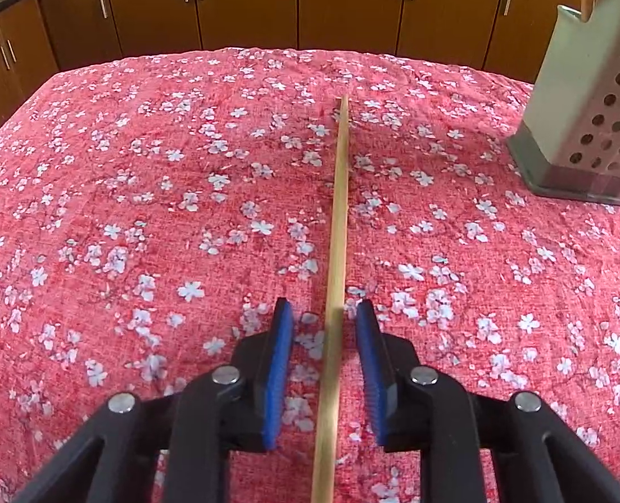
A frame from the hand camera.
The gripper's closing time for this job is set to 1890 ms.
[request] Depth reading at the red floral-cloth counter seen at (100, 210)?
[reply] 16.5 cm.
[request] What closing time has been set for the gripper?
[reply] The gripper's closing time is set to 1890 ms.
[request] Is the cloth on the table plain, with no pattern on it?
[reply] No, it is covered in a pattern of small pale flowers.
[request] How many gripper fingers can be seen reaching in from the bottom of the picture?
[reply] Two fingers
[request] How far from the pale bamboo chopstick seen at (337, 220) is point (156, 114)?
[reply] 16.1 cm.
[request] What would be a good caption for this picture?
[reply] A robot gripper straddles a slender wooden stick on a red flowered tablecloth.
